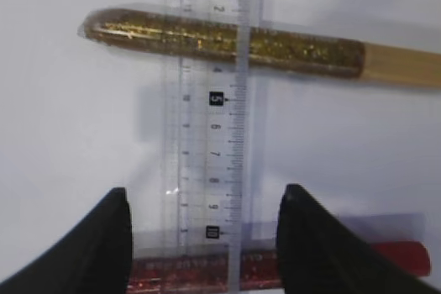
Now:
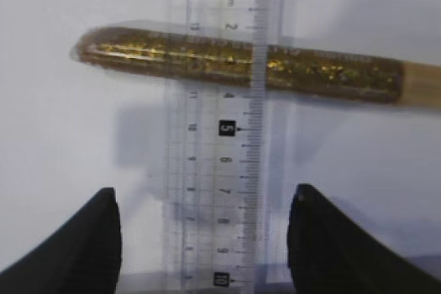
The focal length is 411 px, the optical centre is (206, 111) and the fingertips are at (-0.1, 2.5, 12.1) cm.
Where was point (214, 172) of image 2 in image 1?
[206, 137]
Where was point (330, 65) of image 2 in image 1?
[303, 45]
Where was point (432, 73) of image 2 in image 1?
[388, 52]
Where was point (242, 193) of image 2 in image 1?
[230, 156]
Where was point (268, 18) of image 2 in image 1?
[250, 2]
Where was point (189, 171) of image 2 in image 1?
[184, 137]
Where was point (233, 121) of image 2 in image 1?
[221, 92]
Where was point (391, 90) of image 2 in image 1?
[353, 67]
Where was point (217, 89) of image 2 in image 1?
[207, 64]
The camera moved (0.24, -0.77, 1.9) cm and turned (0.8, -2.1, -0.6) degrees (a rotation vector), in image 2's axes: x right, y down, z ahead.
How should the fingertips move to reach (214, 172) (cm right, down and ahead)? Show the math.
Match in image 1: (206, 137)
Lens distortion: small
Without the rotation = (206, 137) rotated by (-0.8, 2.1, 0.6) degrees = (221, 143)
Disparity in y = 143 − 172 = -29 px
Pixels from centre = 143 − 111 = 32 px
Depth = (focal length × move down − pixels from centre × move ahead) ÷ disparity = (411 × (-0.77) − 32 × 1.9) ÷ (-29) = (-316.47 − 60.8) ÷ (-29) = -377.27 ÷ (-29) = 13.0 cm
Right of the camera = (x − centre x) × depth ÷ focal length = (214 − 206) × 13.0 ÷ 411 = 0.3 cm
Down from the camera = (y − centre y) × depth ÷ focal length = (172 − 111) × 13.0 ÷ 411 = 1.9 cm
Offset = (right, down, depth) − fingertips = (0.3, 1.9, 13.0) − (-0.1, 2.5, 12.1) = (0.4, -0.6, 0.9) cm
Would the fingertips close on that exact spot? maybe
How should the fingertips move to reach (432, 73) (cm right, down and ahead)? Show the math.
Match in image 1: (388, 52)
Lens distortion: small
Without the rotation = (388, 52) rotated by (-0.8, 2.1, 0.6) degrees = (407, 59)
Disparity in x = 407 − 432 = -25 px
Pixels from centre = 407 − 206 = 201 px
Depth = (focal length × move right − pixels from centre × move ahead) ÷ disparity = (411 × 0.24 − 201 × 1.9) ÷ (-25) = (98.64 − 381.9) ÷ (-25) = -283.26 ÷ (-25) = 11.3 cm
Right of the camera = (x − centre x) × depth ÷ focal length = (432 − 206) × 11.3 ÷ 411 = 6.2 cm
Down from the camera = (y − centre y) × depth ÷ focal length = (73 − 111) × 11.3 ÷ 411 = -1.0 cm
Offset = (right, down, depth) − fingertips = (6.2, -1.0, 11.3) − (-0.1, 2.5, 12.1) = (6.3, -3.5, -0.8) cm
Would the fingertips close on that exact spot? no
